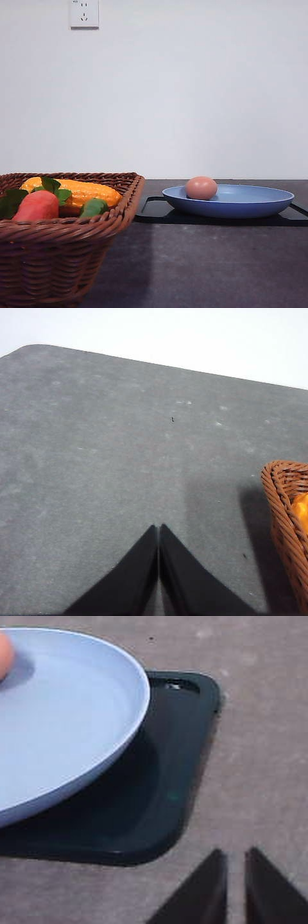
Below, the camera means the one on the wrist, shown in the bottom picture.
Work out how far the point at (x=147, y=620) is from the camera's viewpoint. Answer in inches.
19.4
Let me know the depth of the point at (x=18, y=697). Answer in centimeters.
39.4
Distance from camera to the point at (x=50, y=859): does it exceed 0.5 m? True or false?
false
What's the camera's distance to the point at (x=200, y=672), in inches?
16.5
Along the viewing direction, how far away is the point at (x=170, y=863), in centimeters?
28.2
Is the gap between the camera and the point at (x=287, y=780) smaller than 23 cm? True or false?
false
